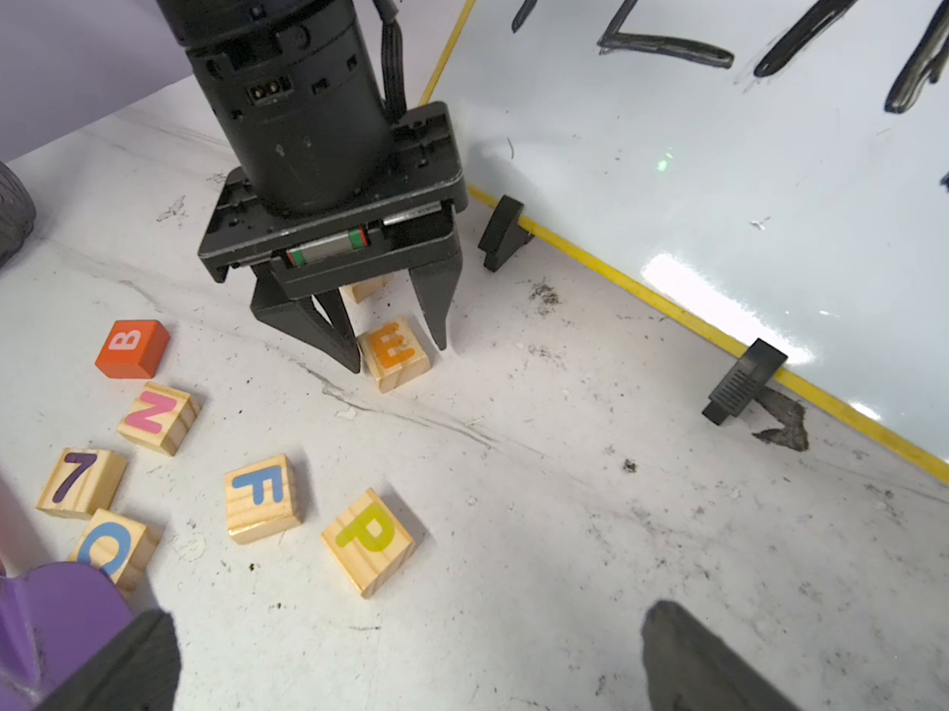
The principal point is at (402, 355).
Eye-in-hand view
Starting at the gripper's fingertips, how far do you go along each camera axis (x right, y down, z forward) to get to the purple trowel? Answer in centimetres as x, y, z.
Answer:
(-14.7, 5.4, 11.1)
